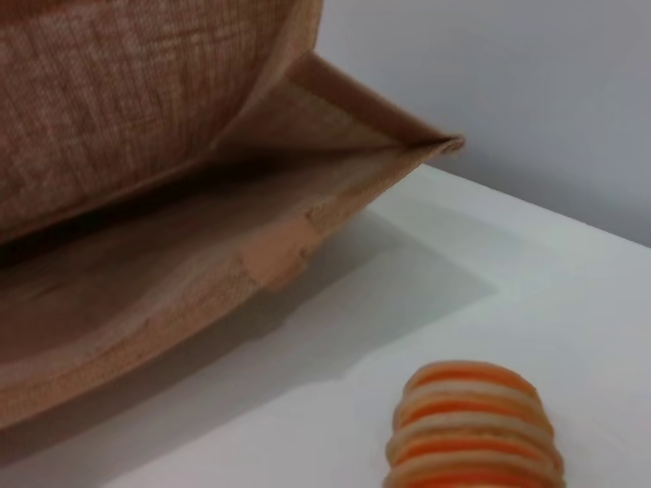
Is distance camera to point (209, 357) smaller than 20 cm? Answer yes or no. No
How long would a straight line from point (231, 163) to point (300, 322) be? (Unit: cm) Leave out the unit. 14.6
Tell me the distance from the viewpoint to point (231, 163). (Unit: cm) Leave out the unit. 42.2
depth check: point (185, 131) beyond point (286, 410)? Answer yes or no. Yes
